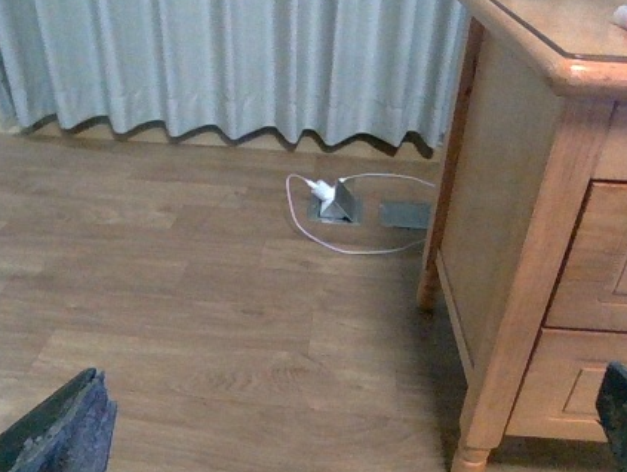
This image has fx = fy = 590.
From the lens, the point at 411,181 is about 149 cm away.
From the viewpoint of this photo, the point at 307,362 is 91 cm away.
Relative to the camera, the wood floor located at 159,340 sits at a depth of 93 cm.
